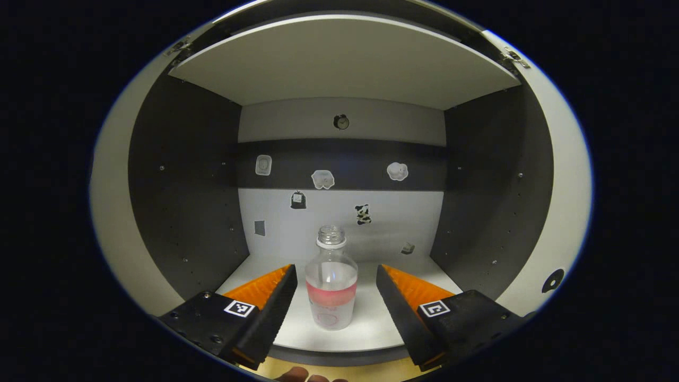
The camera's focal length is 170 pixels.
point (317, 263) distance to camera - 14.5 centimetres
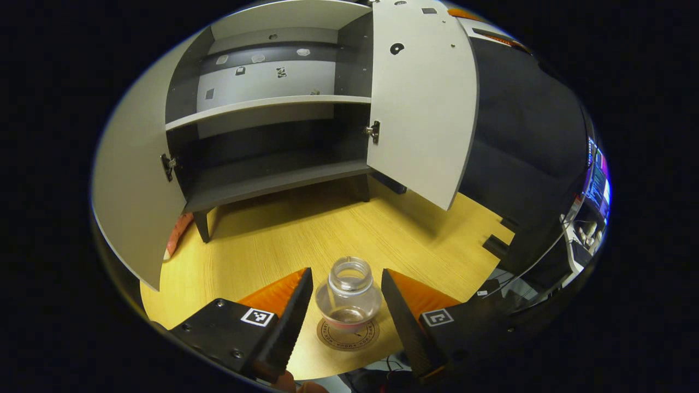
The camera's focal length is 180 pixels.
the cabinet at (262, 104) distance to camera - 22.9 centimetres
